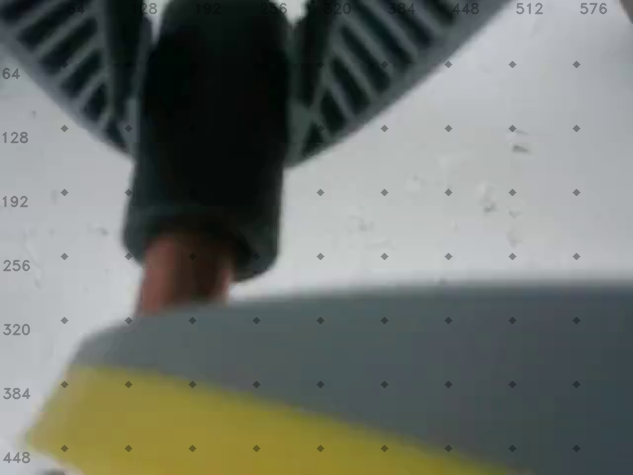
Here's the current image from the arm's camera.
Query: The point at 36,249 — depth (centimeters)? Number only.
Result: 27.8
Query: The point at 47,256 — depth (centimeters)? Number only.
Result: 27.6
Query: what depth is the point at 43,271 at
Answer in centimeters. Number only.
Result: 27.1
